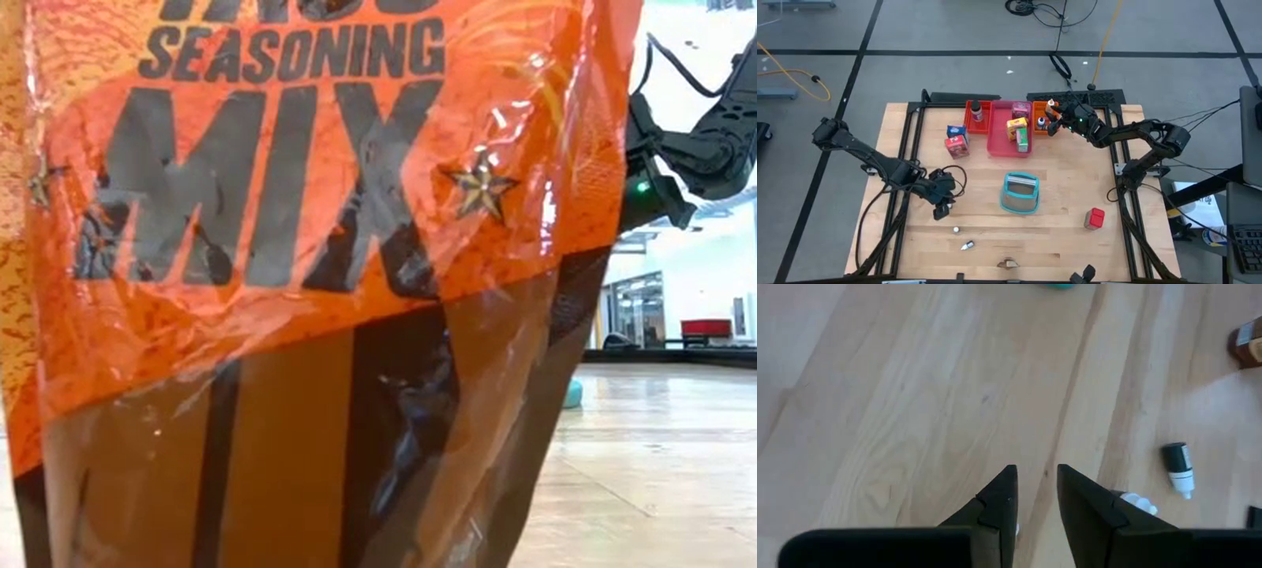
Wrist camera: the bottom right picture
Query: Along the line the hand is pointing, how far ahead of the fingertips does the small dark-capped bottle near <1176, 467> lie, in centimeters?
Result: Something like 10.1 centimeters.
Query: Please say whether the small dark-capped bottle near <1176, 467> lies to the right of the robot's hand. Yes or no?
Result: yes
